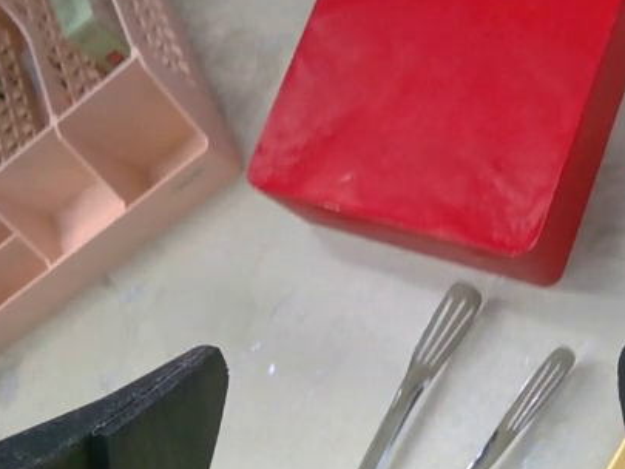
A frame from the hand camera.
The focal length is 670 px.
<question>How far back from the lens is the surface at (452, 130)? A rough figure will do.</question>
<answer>roughly 374 mm</answer>
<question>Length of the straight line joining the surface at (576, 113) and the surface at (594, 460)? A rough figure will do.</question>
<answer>roughly 188 mm</answer>
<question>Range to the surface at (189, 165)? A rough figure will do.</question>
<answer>roughly 511 mm</answer>
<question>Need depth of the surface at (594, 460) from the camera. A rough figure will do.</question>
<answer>roughly 338 mm</answer>
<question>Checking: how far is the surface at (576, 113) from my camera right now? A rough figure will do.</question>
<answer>roughly 338 mm</answer>
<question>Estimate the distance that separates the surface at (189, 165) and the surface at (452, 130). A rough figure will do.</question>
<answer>roughly 215 mm</answer>
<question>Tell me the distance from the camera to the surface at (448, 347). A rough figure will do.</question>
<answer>roughly 402 mm</answer>
